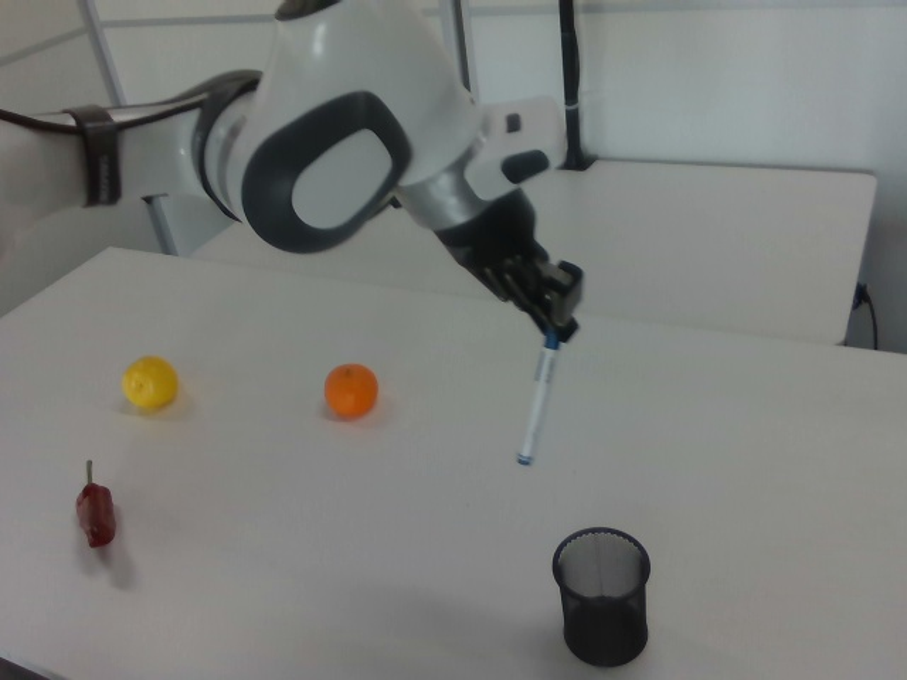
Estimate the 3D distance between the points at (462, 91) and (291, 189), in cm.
14.7
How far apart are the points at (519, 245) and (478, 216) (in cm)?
4.2
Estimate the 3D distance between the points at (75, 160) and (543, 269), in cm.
33.8
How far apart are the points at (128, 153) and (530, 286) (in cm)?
31.4
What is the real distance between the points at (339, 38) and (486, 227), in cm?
17.8
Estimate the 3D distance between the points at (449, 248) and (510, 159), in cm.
9.6
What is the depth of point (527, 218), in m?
0.653
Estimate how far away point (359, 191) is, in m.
0.540
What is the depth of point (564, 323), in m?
0.732
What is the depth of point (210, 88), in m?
0.608
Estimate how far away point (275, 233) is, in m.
0.539
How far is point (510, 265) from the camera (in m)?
0.681
